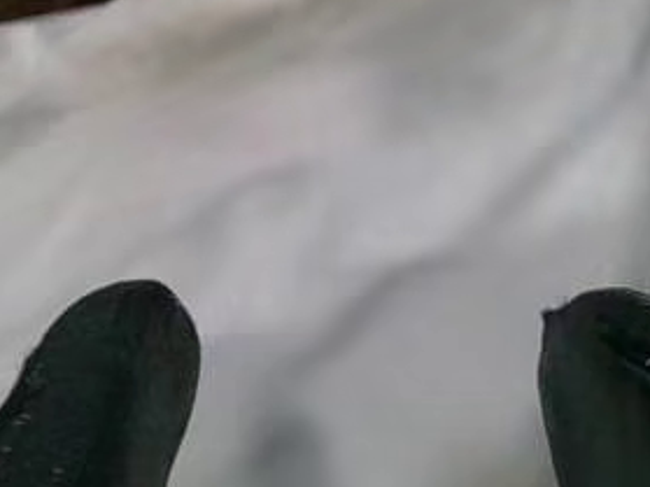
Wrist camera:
**Question:** How far back from the lens is the point at [555, 87] in centimeters?
**Answer:** About 24.4 centimetres.

**Question:** Is the camera more than 40 centimetres away from the point at [192, 220]? Return a boolean.
**Answer:** False

**Question:** Which lies at a shorter distance from the camera: the point at [397, 201] or the point at [623, 348]?
**Answer:** The point at [623, 348].

**Question:** In this photo, does the point at [175, 194] lie less than 20 centimetres from the point the shot was taken from? Return a boolean.
**Answer:** False

**Question:** Report the depth value at the point at [87, 320]. Answer in centimeters.
**Answer:** About 9.1 centimetres.

**Question:** Give me the depth of the point at [5, 210]. Answer in centimeters.
**Answer:** About 32.9 centimetres.

